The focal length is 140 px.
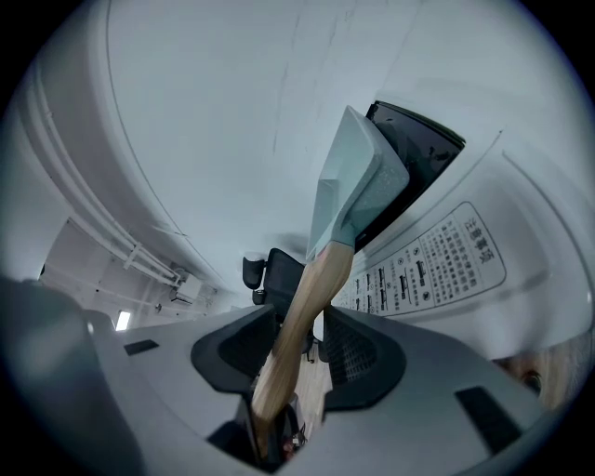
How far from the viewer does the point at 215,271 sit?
239.7 cm

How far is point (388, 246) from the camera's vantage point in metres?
0.09

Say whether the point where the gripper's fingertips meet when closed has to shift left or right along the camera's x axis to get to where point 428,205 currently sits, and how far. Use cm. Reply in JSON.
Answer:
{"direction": "right", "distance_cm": 8.2}

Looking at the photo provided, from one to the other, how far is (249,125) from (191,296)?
3689 mm

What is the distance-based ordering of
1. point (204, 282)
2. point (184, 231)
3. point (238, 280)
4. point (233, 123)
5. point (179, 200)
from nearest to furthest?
point (233, 123), point (179, 200), point (184, 231), point (238, 280), point (204, 282)

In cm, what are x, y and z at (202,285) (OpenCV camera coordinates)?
(-264.8, 137.5, 332.6)

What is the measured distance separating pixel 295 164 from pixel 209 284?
4.16 m

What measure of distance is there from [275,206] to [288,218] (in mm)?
116

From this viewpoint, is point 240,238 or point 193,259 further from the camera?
point 193,259

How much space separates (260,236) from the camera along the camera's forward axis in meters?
1.13

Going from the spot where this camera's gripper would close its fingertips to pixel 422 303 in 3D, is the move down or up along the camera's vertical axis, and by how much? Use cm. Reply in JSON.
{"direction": "up", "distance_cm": 1.9}

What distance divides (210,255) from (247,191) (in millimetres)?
1429

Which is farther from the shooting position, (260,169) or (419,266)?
(260,169)

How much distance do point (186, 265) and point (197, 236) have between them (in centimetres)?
177.7

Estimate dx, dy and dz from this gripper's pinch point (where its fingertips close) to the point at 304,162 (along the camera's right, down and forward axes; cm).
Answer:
(3.5, -37.6, 46.5)

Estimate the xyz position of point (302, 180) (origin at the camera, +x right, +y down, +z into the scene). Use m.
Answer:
(0.022, -0.269, 0.654)

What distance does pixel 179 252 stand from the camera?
1.93 meters

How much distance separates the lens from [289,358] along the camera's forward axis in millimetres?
84

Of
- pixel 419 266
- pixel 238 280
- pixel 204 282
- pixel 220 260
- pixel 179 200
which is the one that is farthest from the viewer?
pixel 204 282

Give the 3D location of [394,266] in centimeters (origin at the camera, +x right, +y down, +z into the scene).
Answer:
(6.4, 2.0, 8.1)

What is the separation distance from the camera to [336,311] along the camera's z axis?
0.278 feet

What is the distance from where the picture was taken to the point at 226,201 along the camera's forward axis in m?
0.85

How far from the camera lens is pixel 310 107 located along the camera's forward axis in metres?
0.39

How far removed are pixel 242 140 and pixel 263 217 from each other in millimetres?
499

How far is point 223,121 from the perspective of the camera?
0.45 meters

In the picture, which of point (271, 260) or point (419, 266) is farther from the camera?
point (271, 260)

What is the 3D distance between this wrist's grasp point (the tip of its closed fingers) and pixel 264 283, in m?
1.13
